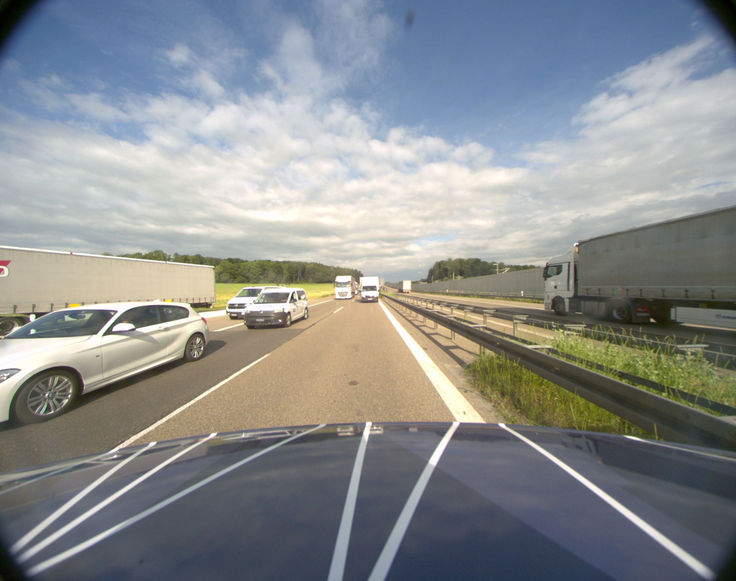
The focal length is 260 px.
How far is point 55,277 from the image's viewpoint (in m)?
13.3

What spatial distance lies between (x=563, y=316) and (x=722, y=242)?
7.64 m

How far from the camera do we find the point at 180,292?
64.7 feet

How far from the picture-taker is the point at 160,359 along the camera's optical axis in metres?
4.99

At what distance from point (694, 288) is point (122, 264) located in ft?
89.9

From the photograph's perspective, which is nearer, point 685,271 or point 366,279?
point 685,271

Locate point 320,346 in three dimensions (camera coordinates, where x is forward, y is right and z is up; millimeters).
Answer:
(7788, -1484, -1600)

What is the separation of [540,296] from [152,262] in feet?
129

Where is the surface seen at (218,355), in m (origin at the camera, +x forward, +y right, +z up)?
(6.94, -4.05, -1.68)

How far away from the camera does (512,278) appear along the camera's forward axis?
4480 centimetres

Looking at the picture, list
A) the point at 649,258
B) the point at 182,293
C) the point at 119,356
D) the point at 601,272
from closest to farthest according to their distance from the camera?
the point at 119,356 → the point at 649,258 → the point at 601,272 → the point at 182,293

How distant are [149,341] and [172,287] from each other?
58.8ft

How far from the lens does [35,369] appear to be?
318 cm

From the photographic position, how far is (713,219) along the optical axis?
318 inches

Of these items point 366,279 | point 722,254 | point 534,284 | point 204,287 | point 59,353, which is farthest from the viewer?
point 534,284

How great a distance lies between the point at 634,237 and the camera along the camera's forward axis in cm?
1049

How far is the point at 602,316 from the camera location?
12014 mm

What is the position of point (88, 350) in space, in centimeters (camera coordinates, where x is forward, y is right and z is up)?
(380, -413, -84)

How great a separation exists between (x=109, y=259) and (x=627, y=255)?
26.9 meters

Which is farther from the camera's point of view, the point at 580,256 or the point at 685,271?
the point at 580,256

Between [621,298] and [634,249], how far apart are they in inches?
81.9

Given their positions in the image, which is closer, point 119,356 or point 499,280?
point 119,356

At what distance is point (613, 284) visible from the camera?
38.7 ft
